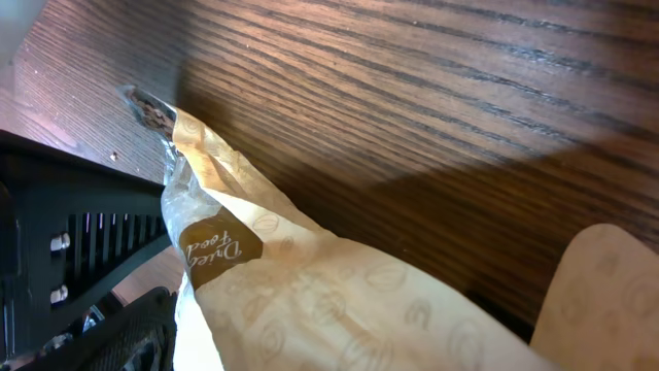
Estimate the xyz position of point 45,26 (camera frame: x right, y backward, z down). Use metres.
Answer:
(-0.181, -0.214, -0.102)

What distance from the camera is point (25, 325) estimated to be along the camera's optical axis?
107mm

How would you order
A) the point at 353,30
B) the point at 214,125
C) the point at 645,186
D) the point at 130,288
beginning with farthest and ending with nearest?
1. the point at 130,288
2. the point at 214,125
3. the point at 353,30
4. the point at 645,186

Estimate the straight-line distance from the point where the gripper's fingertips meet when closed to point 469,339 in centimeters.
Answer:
3.9

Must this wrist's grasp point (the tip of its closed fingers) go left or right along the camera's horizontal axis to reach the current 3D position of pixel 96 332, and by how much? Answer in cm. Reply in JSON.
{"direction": "left", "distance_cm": 4.7}

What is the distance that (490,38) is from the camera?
0.07m

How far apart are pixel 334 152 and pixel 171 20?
90mm

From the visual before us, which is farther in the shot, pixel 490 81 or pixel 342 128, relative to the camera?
pixel 342 128

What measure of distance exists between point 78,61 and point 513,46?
23.6 centimetres

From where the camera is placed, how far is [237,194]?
0.388 feet

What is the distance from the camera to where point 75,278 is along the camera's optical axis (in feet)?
0.41

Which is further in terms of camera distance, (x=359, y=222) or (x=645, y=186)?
(x=359, y=222)

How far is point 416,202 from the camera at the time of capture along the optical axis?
0.314ft

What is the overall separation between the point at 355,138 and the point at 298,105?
0.02 m

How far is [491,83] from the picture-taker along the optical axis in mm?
74

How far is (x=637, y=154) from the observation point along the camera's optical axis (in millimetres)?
63

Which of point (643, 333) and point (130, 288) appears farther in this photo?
point (130, 288)

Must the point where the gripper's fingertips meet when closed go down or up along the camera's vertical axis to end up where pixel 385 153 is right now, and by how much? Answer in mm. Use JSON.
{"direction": "up", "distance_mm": 44}

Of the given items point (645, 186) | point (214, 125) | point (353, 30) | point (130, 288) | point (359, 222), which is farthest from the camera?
point (130, 288)

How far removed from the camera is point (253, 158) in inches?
5.24

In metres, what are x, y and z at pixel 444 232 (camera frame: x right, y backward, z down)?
(0.033, -0.094, 0.014)

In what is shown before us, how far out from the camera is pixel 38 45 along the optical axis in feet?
0.77

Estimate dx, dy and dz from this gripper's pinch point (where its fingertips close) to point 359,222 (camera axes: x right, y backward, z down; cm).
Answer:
(1.1, -1.7, -2.2)

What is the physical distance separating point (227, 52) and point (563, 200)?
113 mm

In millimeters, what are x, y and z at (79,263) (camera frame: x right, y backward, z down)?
(-94, -125, 30)
